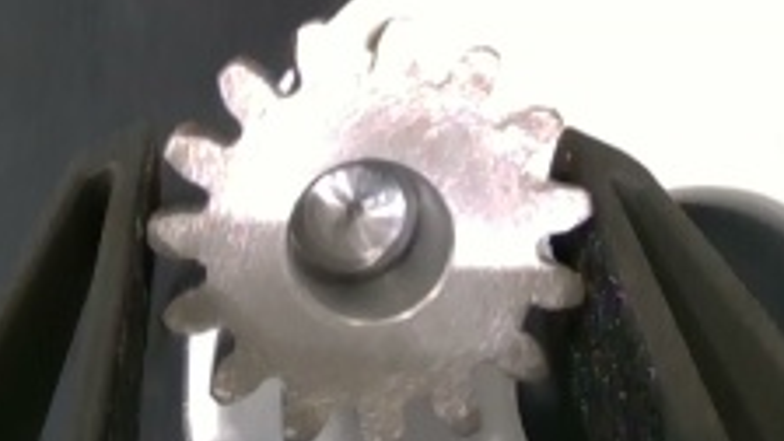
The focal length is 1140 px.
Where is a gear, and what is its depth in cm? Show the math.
Position in the image: (376, 222)
Edge pixels: (152, 218), (546, 250)
Apparent size = √((546 - 152)² + (250 - 218)²) = 395 px
Real size ≈ 3.7 cm
Distance = focal length · real size / apparent size = 1140 · 3.7 / 395 = 10.7 cm
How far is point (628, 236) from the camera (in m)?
0.100
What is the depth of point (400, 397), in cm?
10.9
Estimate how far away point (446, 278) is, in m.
0.107
